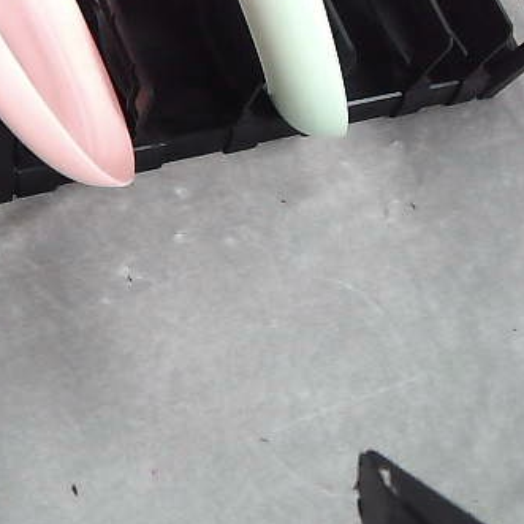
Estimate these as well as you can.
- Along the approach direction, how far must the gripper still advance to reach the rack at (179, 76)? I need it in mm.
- 376 mm
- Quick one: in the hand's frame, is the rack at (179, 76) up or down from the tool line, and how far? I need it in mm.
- Up by 47 mm
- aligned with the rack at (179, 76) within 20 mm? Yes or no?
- No
